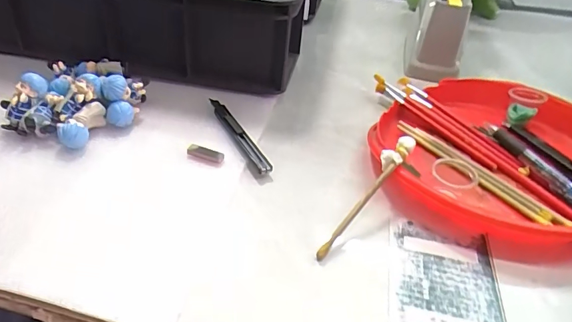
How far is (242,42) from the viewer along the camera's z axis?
1.530 ft

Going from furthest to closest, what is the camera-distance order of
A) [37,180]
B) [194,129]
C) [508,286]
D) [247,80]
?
[247,80] > [194,129] > [37,180] > [508,286]

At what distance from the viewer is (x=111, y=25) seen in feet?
1.524

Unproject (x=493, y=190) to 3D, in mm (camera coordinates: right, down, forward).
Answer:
(194, 28, 419)

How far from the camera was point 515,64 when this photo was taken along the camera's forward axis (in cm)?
67.5

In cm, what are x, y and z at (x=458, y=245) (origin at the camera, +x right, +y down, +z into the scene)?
(14.1, 7.0, 36.5)

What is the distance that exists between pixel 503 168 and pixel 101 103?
414mm

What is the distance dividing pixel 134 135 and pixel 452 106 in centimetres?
38.4

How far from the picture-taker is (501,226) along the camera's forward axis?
1.186ft

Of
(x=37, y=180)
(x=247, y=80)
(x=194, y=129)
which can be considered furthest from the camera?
(x=247, y=80)

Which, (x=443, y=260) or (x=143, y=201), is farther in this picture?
(x=143, y=201)

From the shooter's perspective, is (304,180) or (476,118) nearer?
(304,180)

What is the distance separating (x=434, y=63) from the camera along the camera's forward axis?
60.8 cm

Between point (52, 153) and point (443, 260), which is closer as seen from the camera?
point (443, 260)

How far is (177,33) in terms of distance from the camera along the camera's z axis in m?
0.463

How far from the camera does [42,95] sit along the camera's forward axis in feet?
1.397

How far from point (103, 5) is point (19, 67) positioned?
20.6 centimetres

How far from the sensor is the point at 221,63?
503mm

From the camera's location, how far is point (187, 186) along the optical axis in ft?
1.312

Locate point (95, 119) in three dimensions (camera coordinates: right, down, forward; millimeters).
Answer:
(-202, -44, 433)

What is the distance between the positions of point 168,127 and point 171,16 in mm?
116

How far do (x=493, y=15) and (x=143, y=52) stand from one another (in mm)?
661

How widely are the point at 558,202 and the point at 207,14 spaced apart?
375mm
